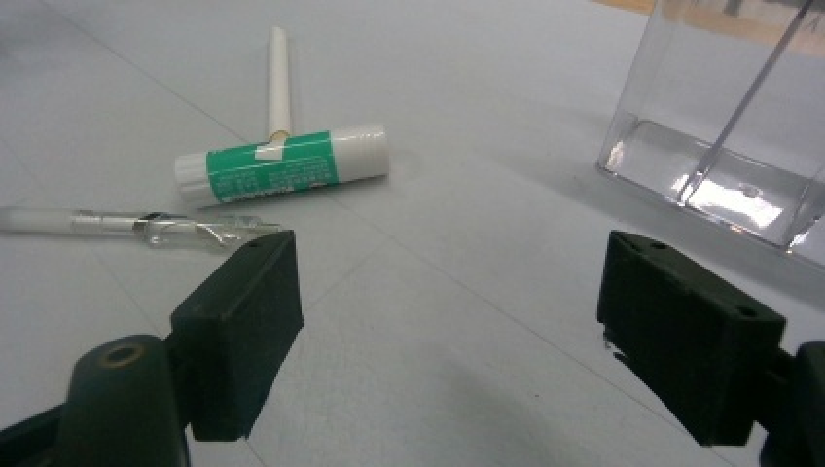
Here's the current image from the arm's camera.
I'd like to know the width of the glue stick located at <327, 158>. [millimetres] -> 23 millimetres
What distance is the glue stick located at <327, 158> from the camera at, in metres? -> 0.194 metres
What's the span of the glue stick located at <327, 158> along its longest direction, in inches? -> 3.7 inches
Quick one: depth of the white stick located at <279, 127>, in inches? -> 9.1 inches
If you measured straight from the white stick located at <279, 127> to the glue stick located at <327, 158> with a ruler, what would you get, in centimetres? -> 5.7 centimetres
